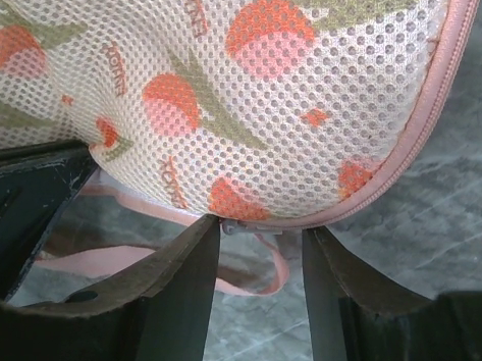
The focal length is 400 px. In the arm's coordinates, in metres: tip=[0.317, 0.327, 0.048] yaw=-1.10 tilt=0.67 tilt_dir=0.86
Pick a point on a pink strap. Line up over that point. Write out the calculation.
Pink strap: pixel (103, 262)
Where the gripper would land: (258, 224)
Offset right in the image ≈ -0.100 m
Offset up in the image ≈ -0.044 m
Image right, in the arm's axes = (cos(yaw), sin(yaw)) = (cos(-1.10), sin(-1.10)) = (0.454, -0.891)
Image up, in the arm's axes = (-sin(yaw), cos(yaw)) = (0.891, 0.454)
Move = offset right × image right + offset up × image up = -0.100 × (0.454, -0.891) + (-0.044) × (0.891, 0.454) = (-0.085, 0.069) m
New position = tip + move = (0.317, 0.327) + (-0.085, 0.069) = (0.232, 0.396) m
Length of the move = √((-0.085)² + 0.069²) = 0.109 m
Lined up to begin with (within 0.02 m)? 0.109 ≥ 0.02, so no
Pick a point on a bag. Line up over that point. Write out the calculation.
Bag: pixel (257, 80)
Where the gripper would land: (258, 224)
Offset right in the image ≈ 0.007 m
Offset up in the image ≈ 0.053 m
Image right, in the arm's axes = (cos(yaw), sin(yaw)) = (cos(-1.10), sin(-1.10)) = (0.454, -0.891)
Image up, in the arm's axes = (-sin(yaw), cos(yaw)) = (0.891, 0.454)
Move = offset right × image right + offset up × image up = 0.007 × (0.454, -0.891) + 0.053 × (0.891, 0.454) = (0.050, 0.018) m
New position = tip + move = (0.317, 0.327) + (0.050, 0.018) = (0.367, 0.345) m
Length of the move = √(0.050² + 0.018²) = 0.053 m
Lined up to begin with (within 0.02 m)? 0.053 ≥ 0.02, so no
